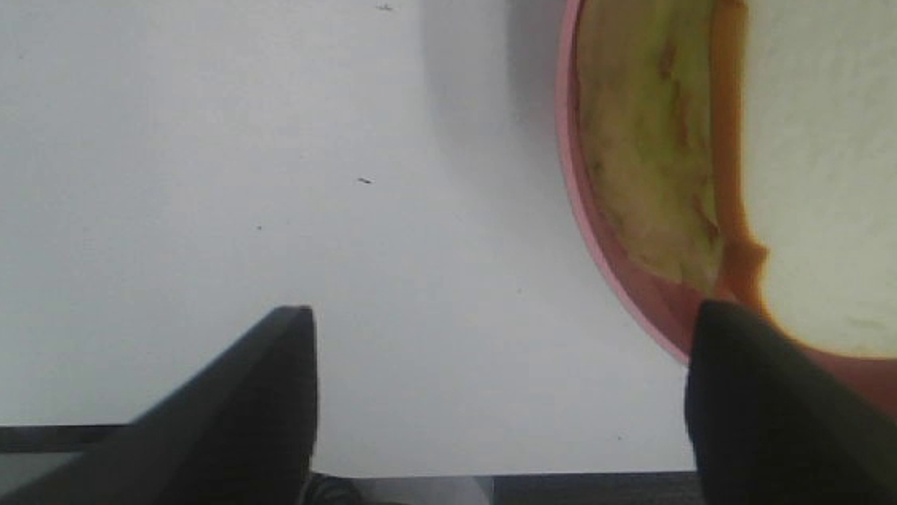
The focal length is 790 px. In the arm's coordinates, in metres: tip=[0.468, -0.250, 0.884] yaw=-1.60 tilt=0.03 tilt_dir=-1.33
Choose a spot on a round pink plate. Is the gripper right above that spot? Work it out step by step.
Round pink plate: pixel (571, 140)
Going straight down, the gripper lands at: (482, 110)
Gap right in the picture ~ 0.023 m
Gap up in the picture ~ 0.000 m
Picture right, in the arm's axes = (cos(yaw), sin(yaw)) = (cos(-1.60), sin(-1.60)) = (-0.029, -1.000)
Picture up, in the arm's axes = (-sin(yaw), cos(yaw)) = (1.000, -0.029)
Move = gap right * picture right + gap up * picture up = 0.023 * (-0.029, -1.000) + 0.000 * (1.000, -0.029) = (-0.001, -0.023) m
Goal = tip + move = (0.468, -0.250) + (-0.001, -0.023) = (0.467, -0.273) m
Distance to move = sqrt((-0.001)**2 + (-0.023)**2) = 0.023 m
Lined up (within 0.02 m)? 0.023 >= 0.02, so no
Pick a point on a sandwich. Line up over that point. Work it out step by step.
Sandwich: pixel (870, 75)
Going straight down, the gripper lands at: (482, 110)
Gap right in the picture ~ 0.090 m
Gap up in the picture ~ 0.025 m
Picture right, in the arm's axes = (cos(yaw), sin(yaw)) = (cos(-1.60), sin(-1.60)) = (-0.029, -1.000)
Picture up, in the arm's axes = (-sin(yaw), cos(yaw)) = (1.000, -0.029)
Move = gap right * picture right + gap up * picture up = 0.090 * (-0.029, -1.000) + 0.025 * (1.000, -0.029) = (0.022, -0.091) m
Goal = tip + move = (0.468, -0.250) + (0.022, -0.091) = (0.490, -0.341) m
Distance to move = sqrt(0.022**2 + (-0.091)**2) = 0.094 m
Lined up before moving (within 0.02 m)? 0.094 >= 0.02, so no
